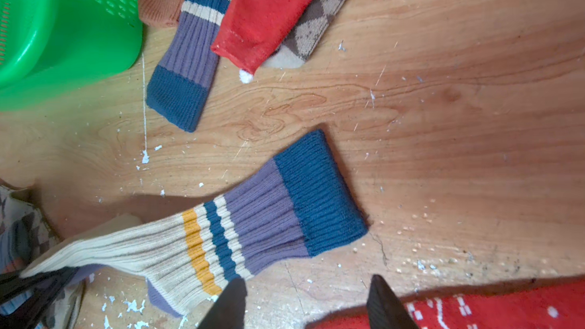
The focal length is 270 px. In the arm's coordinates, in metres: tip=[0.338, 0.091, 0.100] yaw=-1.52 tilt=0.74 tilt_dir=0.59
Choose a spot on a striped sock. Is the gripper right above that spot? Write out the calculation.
Striped sock: pixel (287, 215)
Spot straight below the gripper: (367, 243)
Error right in the image ≈ -0.057 m
Error up in the image ≈ 0.014 m
Image right, in the arm's axes = (cos(yaw), sin(yaw)) = (cos(-1.52), sin(-1.52)) = (0.051, -0.999)
Image up, in the arm's axes = (-sin(yaw), cos(yaw)) = (0.999, 0.051)
Move = error right * image right + error up * image up = -0.057 * (0.051, -0.999) + 0.014 * (0.999, 0.051) = (0.011, 0.058) m
Goal = tip + move = (0.338, 0.091) + (0.011, 0.058) = (0.349, 0.149) m
Length of the move = sqrt(0.011^2 + 0.058^2) = 0.059 m
Lined up (within 0.02 m)? 0.059 >= 0.02, so no
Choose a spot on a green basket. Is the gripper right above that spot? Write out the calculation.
Green basket: pixel (38, 27)
Spot straight below the gripper: (367, 243)
Error right in the image ≈ -0.214 m
Error up in the image ≈ 0.139 m
Image right, in the arm's axes = (cos(yaw), sin(yaw)) = (cos(-1.52), sin(-1.52)) = (0.051, -0.999)
Image up, in the arm's axes = (-sin(yaw), cos(yaw)) = (0.999, 0.051)
Move = error right * image right + error up * image up = -0.214 * (0.051, -0.999) + 0.139 * (0.999, 0.051) = (0.128, 0.221) m
Goal = tip + move = (0.338, 0.091) + (0.128, 0.221) = (0.466, 0.312) m
Length of the move = sqrt(0.128^2 + 0.221^2) = 0.255 m
Lined up (within 0.02 m)? 0.255 >= 0.02, so no
